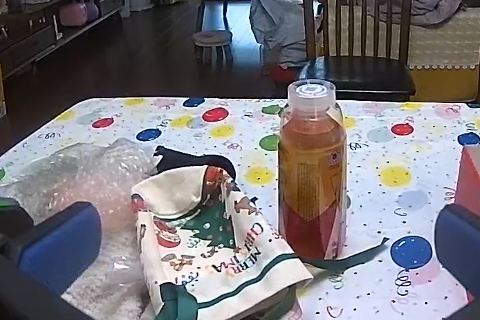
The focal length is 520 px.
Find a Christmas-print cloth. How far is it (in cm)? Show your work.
Position in the image: (218, 263)
Opposite edges: (143, 270), (266, 220)
Apparent size = √((266 - 143)² + (270 - 220)²) = 133 px
Real size ≈ 11.6 cm
Distance = focal length × real size / apparent size = 520 × 11.6 / 133 = 45.4 cm
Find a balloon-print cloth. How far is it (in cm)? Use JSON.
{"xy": [406, 148], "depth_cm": 73.3}
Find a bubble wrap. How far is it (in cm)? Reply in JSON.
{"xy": [110, 292], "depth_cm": 42.5}
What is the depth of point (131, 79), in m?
3.25
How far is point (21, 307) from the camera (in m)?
0.06
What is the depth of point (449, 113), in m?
0.83
